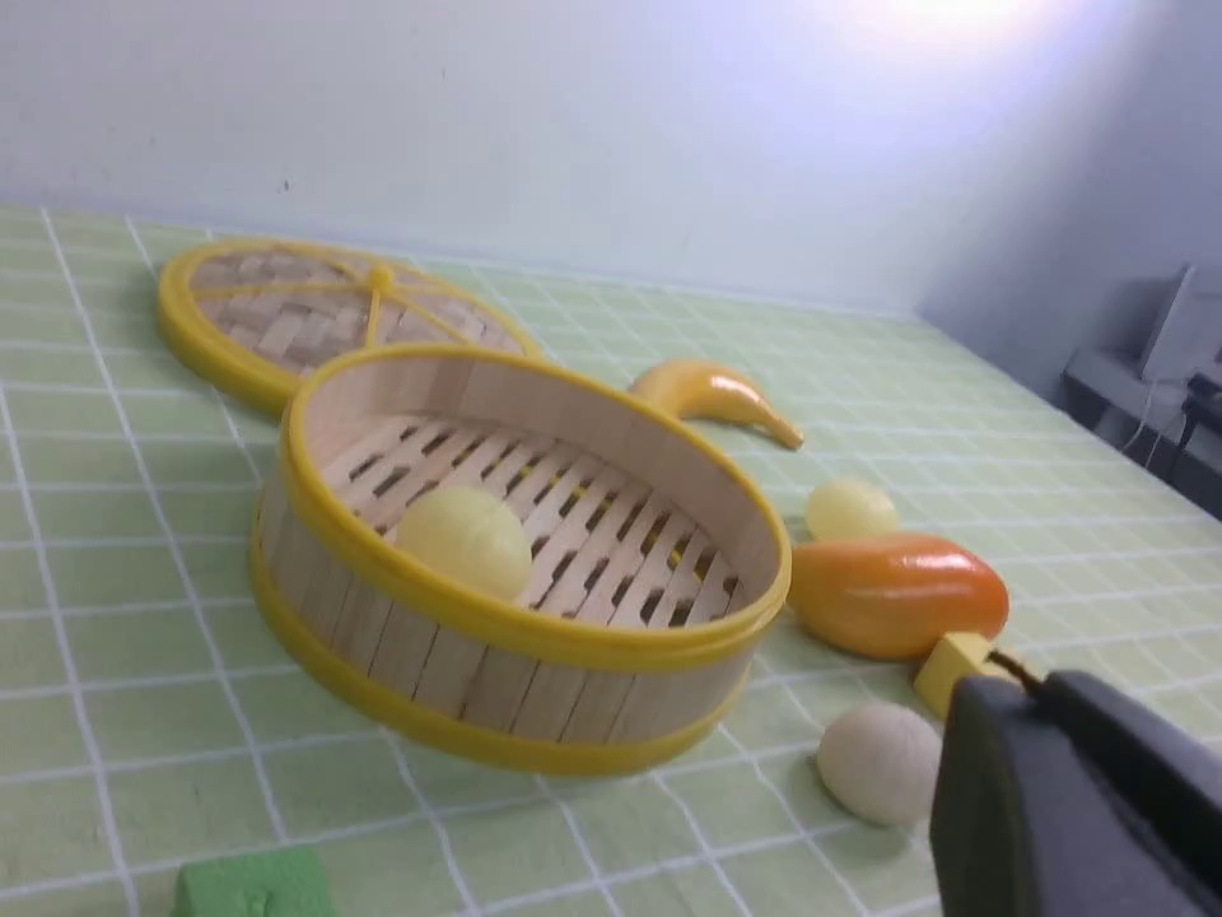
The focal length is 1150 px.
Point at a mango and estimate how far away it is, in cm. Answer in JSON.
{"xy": [890, 590], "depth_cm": 52.9}
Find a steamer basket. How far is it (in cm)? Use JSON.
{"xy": [573, 683], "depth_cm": 39.4}
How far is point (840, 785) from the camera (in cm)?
44.5
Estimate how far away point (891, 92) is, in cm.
96.3
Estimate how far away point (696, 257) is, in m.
0.96
